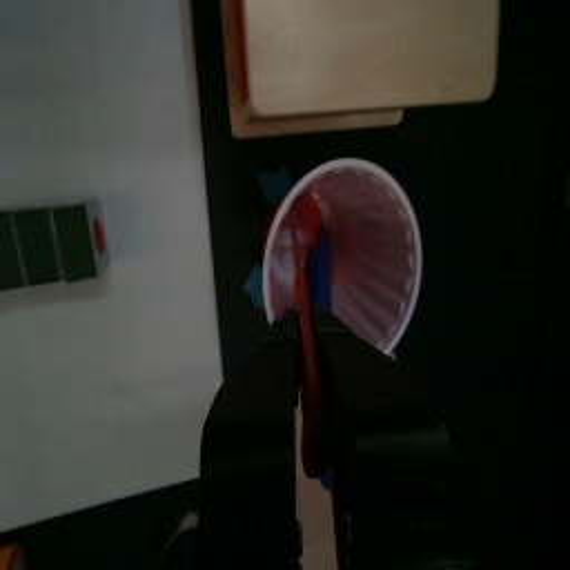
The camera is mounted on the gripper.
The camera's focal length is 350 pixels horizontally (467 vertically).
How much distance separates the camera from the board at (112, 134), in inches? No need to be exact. Around 10 in.
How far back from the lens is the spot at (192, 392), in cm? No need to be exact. I'd estimate 32 cm.
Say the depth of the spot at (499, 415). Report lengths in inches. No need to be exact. 17 in from the camera.
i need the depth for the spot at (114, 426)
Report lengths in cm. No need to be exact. 30 cm or so.
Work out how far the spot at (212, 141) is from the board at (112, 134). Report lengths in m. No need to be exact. roughly 0.08 m
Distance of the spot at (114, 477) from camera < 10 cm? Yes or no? No
